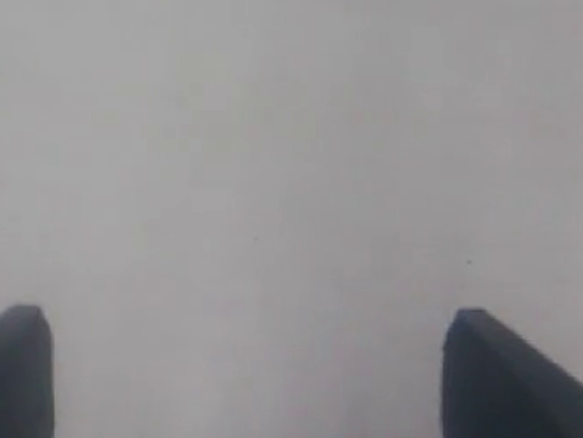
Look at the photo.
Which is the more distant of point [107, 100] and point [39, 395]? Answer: Point [107, 100].
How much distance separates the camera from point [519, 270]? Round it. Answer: Approximately 0.32 m.
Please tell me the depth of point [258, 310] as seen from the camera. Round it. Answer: Approximately 0.30 m.
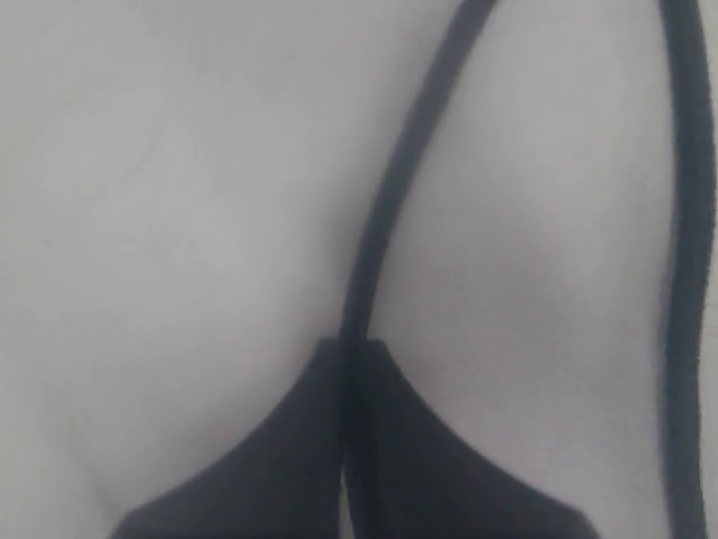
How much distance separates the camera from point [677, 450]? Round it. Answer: Approximately 0.12 m.
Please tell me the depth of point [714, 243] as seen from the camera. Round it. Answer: Approximately 0.12 m.
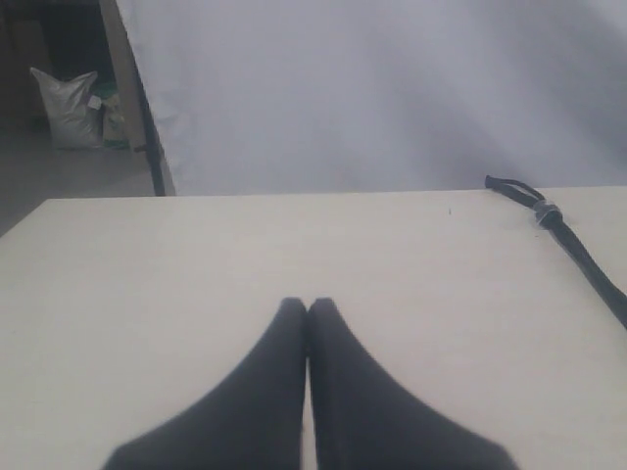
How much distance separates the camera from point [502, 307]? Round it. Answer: Approximately 0.45 m.
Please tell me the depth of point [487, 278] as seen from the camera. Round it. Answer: Approximately 0.50 m.
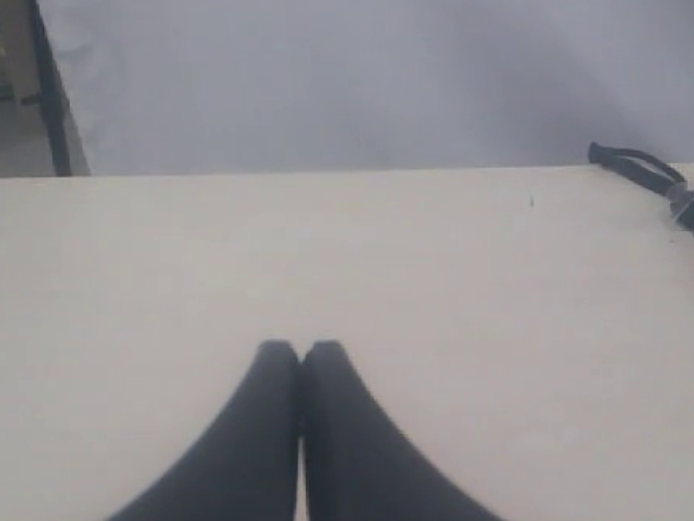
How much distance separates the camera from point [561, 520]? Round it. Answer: Approximately 0.36 m.
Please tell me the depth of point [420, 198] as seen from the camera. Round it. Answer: Approximately 0.65 m.
